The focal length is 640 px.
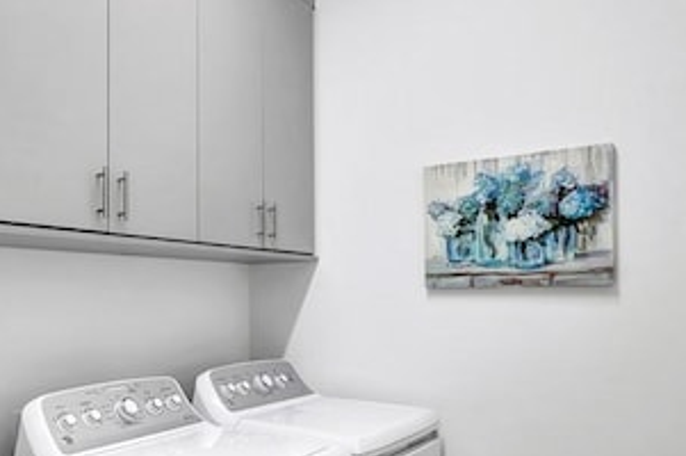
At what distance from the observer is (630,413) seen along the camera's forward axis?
2226mm

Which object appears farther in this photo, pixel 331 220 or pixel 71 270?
pixel 331 220

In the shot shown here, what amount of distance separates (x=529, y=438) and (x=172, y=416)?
1.25 m

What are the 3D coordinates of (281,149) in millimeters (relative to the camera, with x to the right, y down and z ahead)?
(-252, -292, 2486)

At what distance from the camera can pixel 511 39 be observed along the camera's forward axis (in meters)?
2.48

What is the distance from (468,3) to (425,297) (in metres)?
1.06

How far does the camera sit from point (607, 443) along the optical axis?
7.36 ft

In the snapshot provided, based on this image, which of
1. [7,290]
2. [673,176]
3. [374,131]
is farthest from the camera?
[374,131]

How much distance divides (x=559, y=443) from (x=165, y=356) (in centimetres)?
140

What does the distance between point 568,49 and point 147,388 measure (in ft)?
5.79

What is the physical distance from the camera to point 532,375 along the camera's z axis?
235cm

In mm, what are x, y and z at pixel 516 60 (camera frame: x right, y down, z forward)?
(551, -556, 2469)

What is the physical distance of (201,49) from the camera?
6.69 ft

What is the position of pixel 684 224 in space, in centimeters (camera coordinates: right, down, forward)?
(98, 1, 222)

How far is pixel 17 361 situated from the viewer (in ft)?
5.63

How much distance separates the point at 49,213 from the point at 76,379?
28.5 inches

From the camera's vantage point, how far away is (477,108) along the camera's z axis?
2.50 metres

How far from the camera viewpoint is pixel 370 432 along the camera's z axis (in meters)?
1.90

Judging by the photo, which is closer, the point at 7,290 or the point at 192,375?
the point at 7,290

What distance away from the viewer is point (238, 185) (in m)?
2.19

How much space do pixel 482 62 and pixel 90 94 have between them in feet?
4.78

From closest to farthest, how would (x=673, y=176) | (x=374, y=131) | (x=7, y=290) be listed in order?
(x=7, y=290) → (x=673, y=176) → (x=374, y=131)
